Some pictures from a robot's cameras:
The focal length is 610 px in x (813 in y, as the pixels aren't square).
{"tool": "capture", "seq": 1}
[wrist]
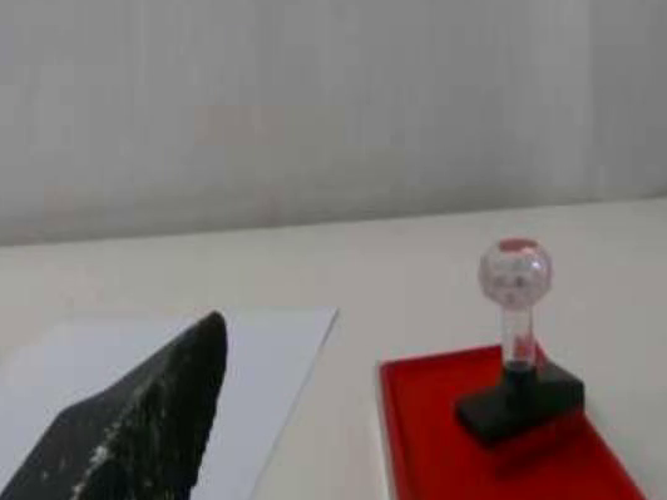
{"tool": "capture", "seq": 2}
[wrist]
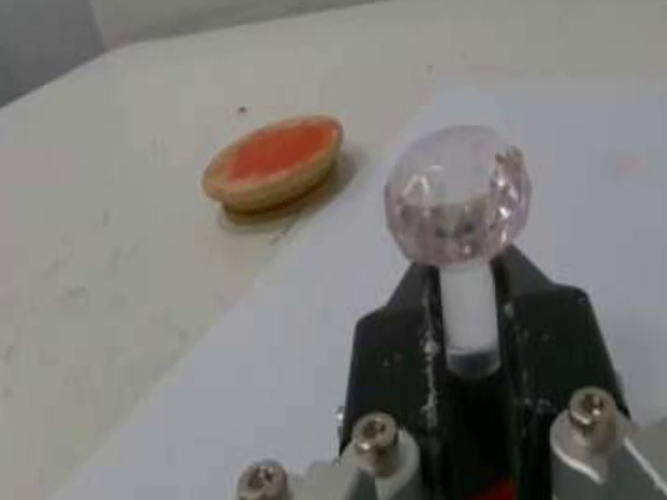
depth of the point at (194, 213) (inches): 11.0
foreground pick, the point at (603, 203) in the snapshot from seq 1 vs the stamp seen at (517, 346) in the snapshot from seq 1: stamp seen at (517, 346) in the snapshot from seq 1
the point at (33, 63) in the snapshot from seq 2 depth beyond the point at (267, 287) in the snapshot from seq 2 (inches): 24.5
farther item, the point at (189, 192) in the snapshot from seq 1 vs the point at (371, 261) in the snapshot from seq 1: point at (189, 192) in the snapshot from seq 1
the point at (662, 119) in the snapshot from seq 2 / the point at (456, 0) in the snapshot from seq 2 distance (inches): 9.8
